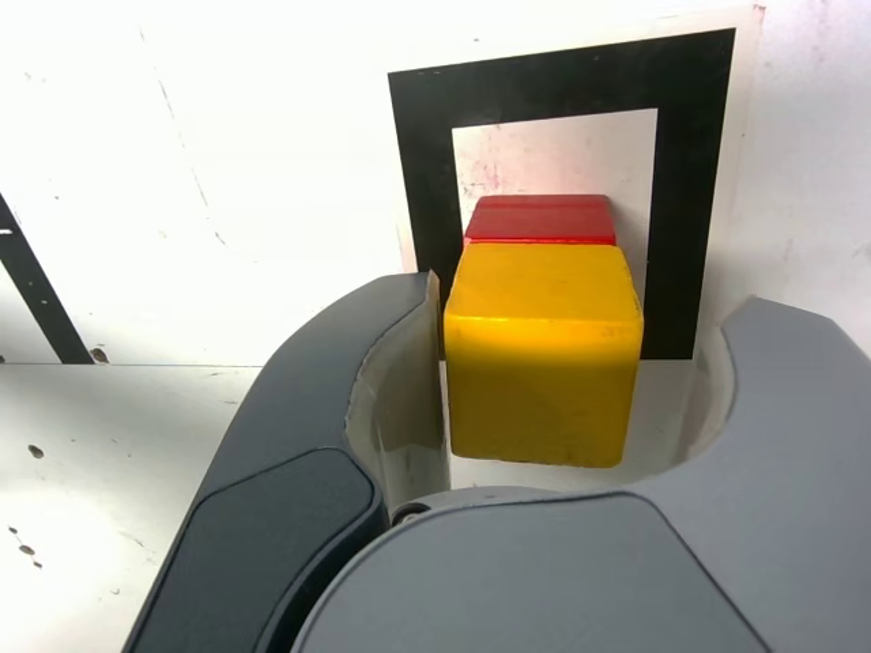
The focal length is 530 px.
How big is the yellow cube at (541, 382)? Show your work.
Physical size ~ 5.3 cm
Edges: (539, 461), (545, 244)
Apparent size = sqrt((545 - 539)**2 + (461 - 244)**2) = 217 px
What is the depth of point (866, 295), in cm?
16.9
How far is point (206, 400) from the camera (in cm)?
25.4
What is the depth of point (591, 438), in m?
0.11
